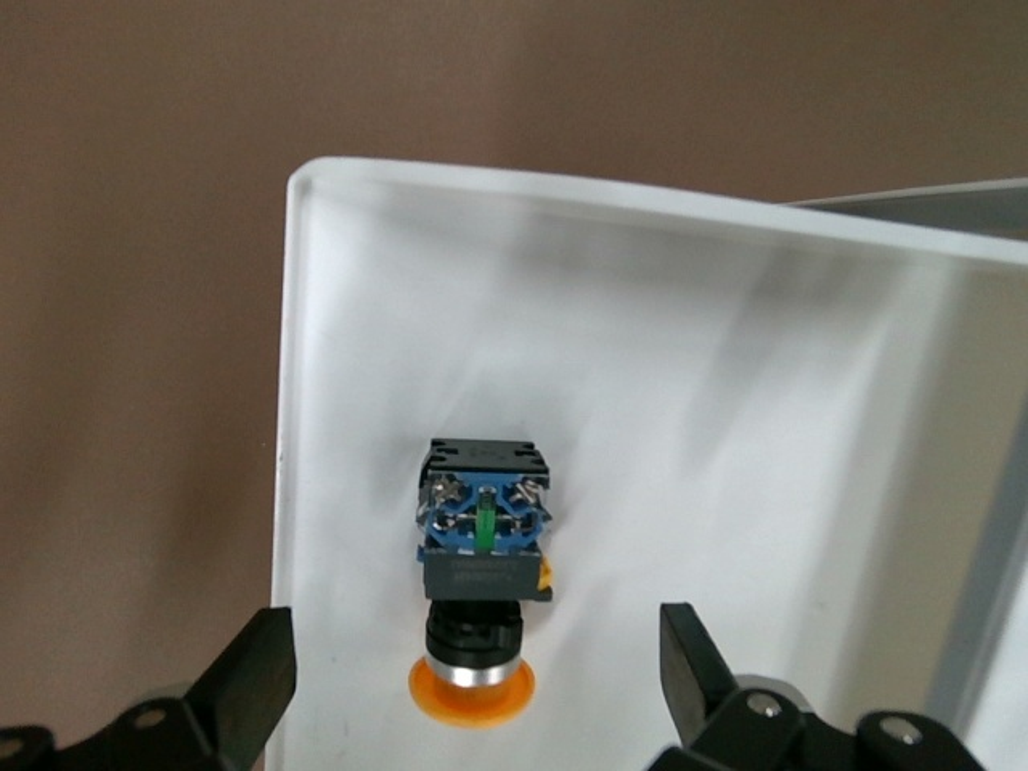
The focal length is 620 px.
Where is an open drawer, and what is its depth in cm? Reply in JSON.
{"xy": [675, 402], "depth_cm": 19.9}
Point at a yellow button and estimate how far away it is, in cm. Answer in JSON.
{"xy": [482, 595], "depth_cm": 18.6}
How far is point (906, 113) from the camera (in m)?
0.407
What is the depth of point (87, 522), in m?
0.396
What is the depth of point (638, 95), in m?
0.379
